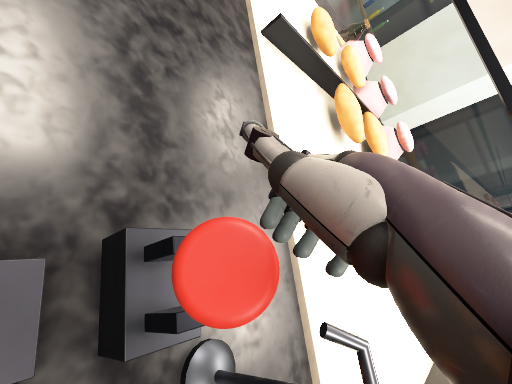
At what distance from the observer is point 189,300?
0.244 feet

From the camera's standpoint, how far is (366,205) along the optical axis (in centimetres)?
8.2

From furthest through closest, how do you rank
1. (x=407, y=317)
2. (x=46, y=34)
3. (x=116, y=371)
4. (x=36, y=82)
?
(x=46, y=34) > (x=36, y=82) > (x=116, y=371) > (x=407, y=317)

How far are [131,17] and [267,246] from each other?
0.56m

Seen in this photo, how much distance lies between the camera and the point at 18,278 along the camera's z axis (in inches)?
9.03

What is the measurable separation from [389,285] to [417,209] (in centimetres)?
2.2

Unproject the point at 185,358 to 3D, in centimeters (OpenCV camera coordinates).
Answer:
(-9.7, 22.9, 35.7)

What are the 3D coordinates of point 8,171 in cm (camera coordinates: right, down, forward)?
(-26.5, -2.2, 27.7)

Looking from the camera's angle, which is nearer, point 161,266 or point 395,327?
point 161,266

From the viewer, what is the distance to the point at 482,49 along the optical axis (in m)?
1.40

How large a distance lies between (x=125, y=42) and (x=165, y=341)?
46.5 centimetres

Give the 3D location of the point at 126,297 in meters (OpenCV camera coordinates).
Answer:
(-0.131, 0.107, 0.262)

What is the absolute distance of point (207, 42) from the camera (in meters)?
0.62

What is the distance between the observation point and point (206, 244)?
0.08 metres

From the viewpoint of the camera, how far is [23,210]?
0.28 meters

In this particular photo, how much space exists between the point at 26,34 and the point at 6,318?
1.113 ft

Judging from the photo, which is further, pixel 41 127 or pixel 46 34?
pixel 46 34

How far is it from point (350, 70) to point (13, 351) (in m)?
1.59

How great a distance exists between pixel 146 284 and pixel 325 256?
519mm

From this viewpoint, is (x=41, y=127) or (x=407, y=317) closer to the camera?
(x=407, y=317)

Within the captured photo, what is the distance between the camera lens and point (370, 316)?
2.586 ft

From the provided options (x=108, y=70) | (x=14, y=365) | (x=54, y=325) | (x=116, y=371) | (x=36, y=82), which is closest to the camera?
(x=14, y=365)

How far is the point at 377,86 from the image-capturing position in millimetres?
1431
